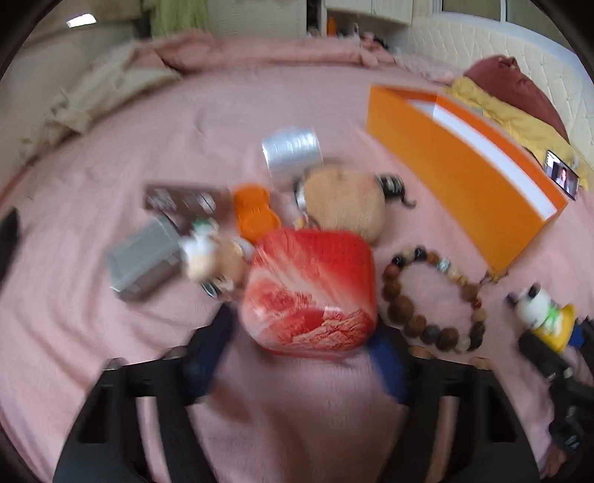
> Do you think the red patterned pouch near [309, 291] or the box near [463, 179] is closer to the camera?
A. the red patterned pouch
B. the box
A
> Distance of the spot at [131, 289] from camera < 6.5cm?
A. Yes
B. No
B
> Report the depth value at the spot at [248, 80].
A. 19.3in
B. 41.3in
A
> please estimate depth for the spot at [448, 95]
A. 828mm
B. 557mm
B
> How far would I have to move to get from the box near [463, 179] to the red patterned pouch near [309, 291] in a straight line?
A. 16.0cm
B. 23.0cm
A
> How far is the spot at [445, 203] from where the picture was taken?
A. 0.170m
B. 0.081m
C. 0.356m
A
